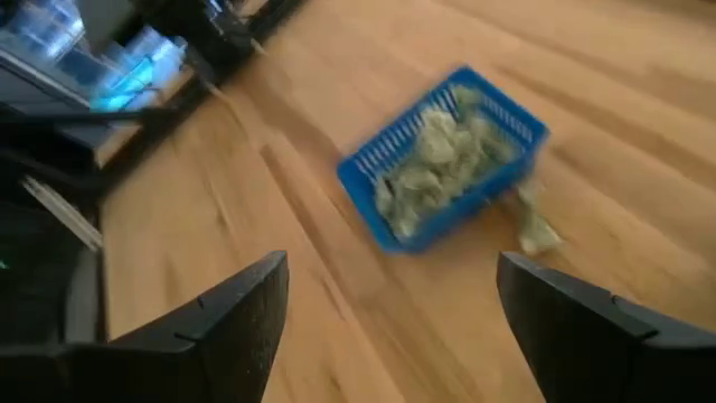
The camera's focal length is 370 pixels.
fingers to the blue bin at x=382, y=152 how far
Measure in centimeters.
Answer:
25.3 centimeters.
